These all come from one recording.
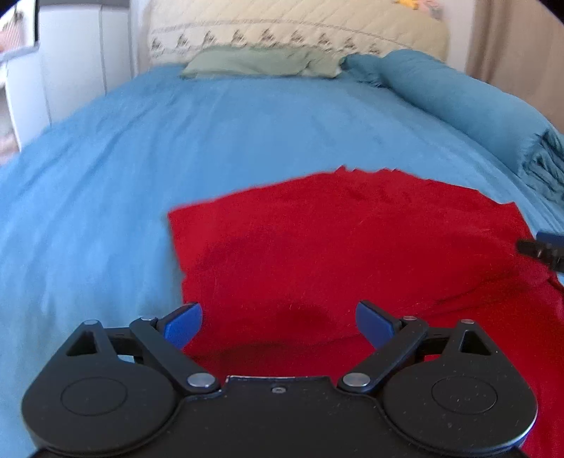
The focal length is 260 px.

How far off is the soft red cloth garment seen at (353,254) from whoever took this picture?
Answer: around 20.2 centimetres
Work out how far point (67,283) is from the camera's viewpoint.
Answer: around 16.0 centimetres
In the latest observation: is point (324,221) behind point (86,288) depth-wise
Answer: yes
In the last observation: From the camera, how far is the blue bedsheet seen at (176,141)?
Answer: around 35.4 centimetres
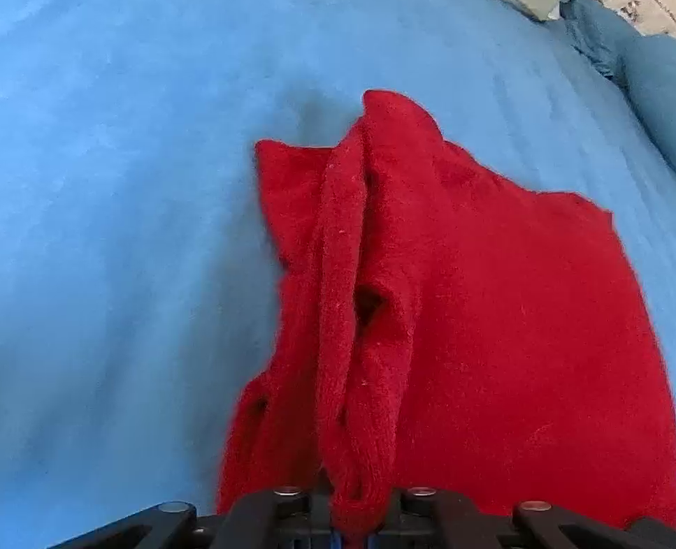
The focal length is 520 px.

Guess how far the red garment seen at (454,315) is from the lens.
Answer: around 19.8 centimetres
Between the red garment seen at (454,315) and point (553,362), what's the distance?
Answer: around 5.4 centimetres
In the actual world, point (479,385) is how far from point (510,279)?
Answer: around 6.4 centimetres
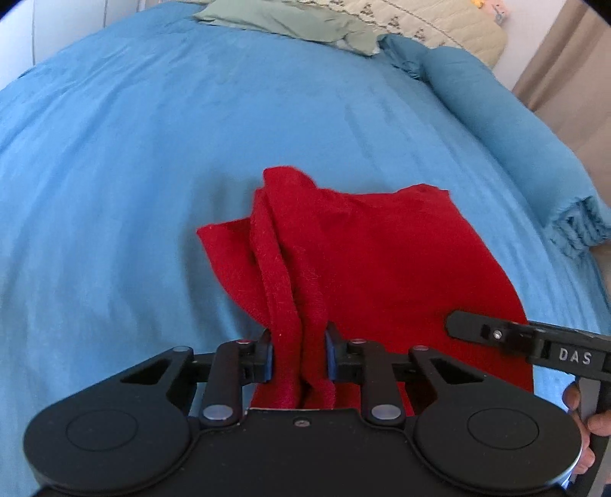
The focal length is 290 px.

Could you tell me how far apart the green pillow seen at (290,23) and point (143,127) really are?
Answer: around 80.1 centimetres
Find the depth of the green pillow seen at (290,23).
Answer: around 69.7 centimetres
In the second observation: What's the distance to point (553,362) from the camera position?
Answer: around 20.9 centimetres
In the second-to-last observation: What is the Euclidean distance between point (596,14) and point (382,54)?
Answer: around 111.0 centimetres
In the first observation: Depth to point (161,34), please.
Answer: around 100.5 centimetres
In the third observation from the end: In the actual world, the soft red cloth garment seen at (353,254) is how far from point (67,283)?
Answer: around 23.6 centimetres
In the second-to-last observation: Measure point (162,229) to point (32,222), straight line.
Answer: around 5.2 centimetres
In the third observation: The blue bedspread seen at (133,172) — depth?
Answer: around 22.5 centimetres
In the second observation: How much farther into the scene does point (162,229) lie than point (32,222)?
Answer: around 2.7 centimetres
